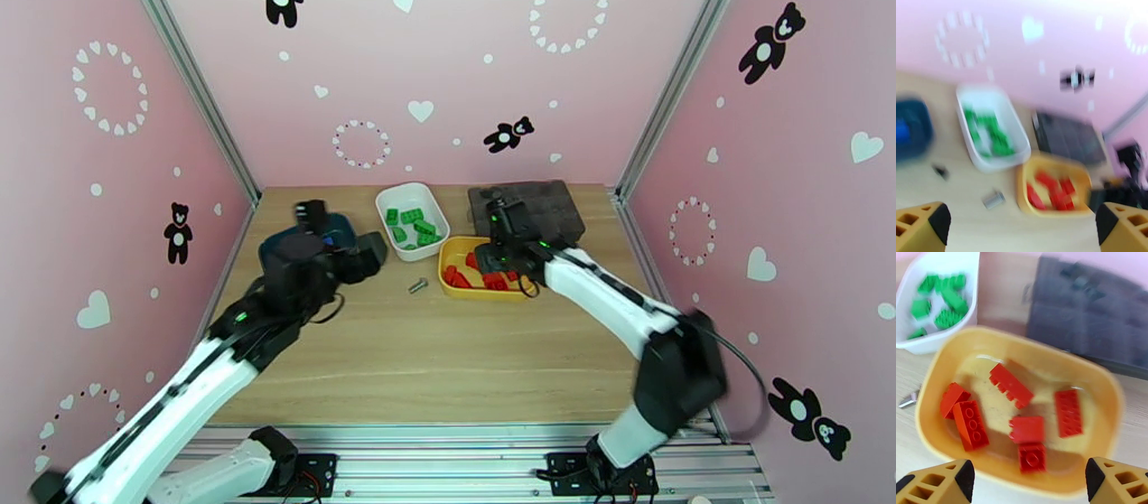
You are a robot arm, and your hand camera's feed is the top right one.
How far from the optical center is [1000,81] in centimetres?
59.0

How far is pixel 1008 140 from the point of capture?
0.494 m

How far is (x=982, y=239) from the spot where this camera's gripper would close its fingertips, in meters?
0.317

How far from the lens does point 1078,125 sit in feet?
2.208

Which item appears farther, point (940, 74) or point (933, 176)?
point (940, 74)

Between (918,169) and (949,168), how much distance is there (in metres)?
0.081

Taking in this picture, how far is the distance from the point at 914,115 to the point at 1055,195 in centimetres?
44.5

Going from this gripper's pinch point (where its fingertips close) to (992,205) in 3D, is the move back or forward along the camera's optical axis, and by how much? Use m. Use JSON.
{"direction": "forward", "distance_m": 0.286}

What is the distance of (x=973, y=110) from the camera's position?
51.2cm

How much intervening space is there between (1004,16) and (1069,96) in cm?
40.2

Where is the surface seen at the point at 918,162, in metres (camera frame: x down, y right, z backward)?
(0.086, -0.247, -0.351)

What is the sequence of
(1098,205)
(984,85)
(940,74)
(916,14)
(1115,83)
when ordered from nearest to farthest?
1. (1098,205)
2. (916,14)
3. (940,74)
4. (984,85)
5. (1115,83)

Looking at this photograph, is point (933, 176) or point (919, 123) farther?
point (919, 123)

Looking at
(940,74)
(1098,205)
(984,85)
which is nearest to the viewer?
(1098,205)

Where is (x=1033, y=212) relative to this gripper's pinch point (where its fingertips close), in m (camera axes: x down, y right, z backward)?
(0.144, 0.024, -0.268)

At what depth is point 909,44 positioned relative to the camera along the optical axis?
416mm

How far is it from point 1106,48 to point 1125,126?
471 millimetres

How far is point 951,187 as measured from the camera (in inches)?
14.23

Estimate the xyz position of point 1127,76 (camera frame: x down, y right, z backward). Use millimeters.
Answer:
(-210, 441, -607)

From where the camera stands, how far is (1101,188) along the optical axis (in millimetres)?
287

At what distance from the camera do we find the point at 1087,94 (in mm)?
670

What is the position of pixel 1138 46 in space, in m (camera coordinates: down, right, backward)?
(-0.305, 0.445, -0.493)

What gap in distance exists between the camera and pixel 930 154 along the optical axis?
380mm

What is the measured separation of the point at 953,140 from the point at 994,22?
0.349 meters

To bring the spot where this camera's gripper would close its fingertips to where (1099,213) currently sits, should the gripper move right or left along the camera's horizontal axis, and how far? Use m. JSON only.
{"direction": "right", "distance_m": 0.045}

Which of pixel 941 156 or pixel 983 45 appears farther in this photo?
pixel 983 45

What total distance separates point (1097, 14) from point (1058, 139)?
43.0 cm
